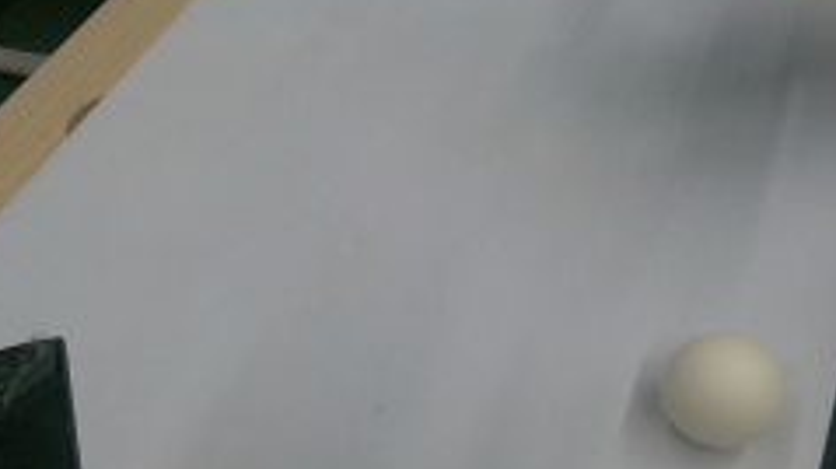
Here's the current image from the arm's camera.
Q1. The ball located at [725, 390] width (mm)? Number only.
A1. 42

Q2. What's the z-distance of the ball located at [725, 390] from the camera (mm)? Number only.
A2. 255

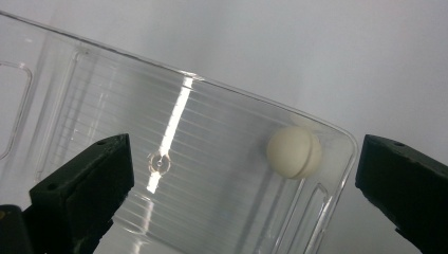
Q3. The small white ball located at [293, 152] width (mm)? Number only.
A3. 40

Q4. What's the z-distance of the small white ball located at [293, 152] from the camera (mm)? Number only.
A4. 163

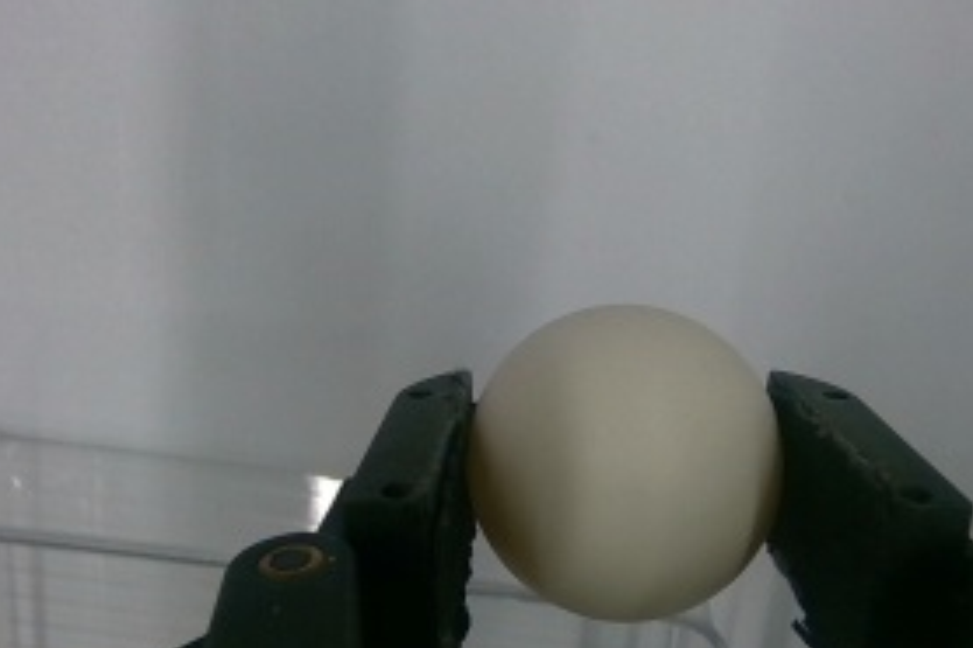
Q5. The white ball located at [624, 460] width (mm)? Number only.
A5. 33

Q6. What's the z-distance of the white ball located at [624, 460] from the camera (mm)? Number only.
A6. 75

